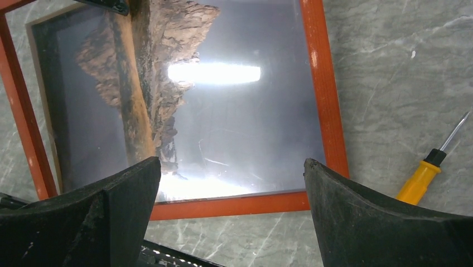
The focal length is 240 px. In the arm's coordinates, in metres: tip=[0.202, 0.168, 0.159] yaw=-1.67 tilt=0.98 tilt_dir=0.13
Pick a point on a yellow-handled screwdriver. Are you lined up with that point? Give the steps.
Yellow-handled screwdriver: pixel (414, 188)
Where the gripper would land, going straight down: (275, 157)
Error right in the picture ≈ 0.138 m
Error up in the picture ≈ -0.030 m
Picture right, in the arm's axes = (cos(yaw), sin(yaw)) = (cos(-1.67), sin(-1.67)) = (-0.099, -0.995)
Picture up, in the arm's axes = (-sin(yaw), cos(yaw)) = (0.995, -0.099)
Move = error right × picture right + error up × picture up = 0.138 × (-0.099, -0.995) + (-0.030) × (0.995, -0.099) = (-0.044, -0.134) m
New position = tip + move = (0.202, 0.168) + (-0.044, -0.134) = (0.158, 0.034) m
Distance to move = √((-0.044)² + (-0.134)²) = 0.141 m
Lined up (within 0.02 m)? 0.141 ≥ 0.02, so no
